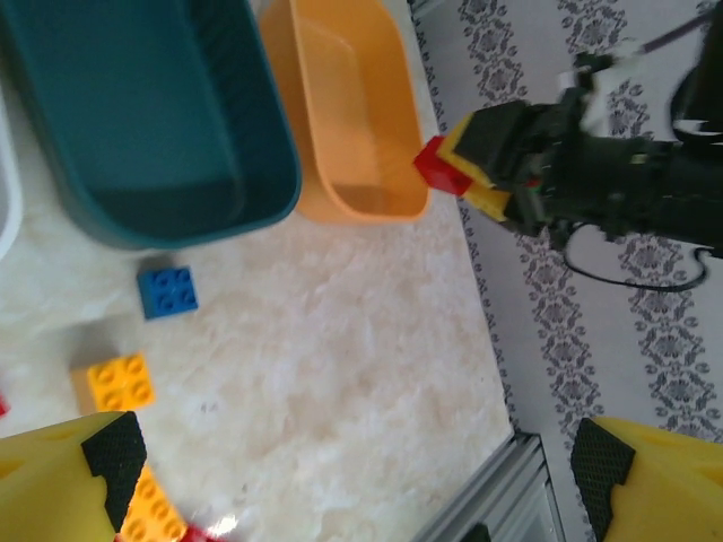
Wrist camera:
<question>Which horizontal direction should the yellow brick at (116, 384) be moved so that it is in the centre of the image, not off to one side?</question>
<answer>Right</answer>
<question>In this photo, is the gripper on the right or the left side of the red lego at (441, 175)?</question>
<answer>Left</answer>
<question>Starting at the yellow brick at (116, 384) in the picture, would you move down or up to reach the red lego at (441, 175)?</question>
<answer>Up</answer>
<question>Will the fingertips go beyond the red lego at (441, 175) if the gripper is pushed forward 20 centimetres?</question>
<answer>No</answer>
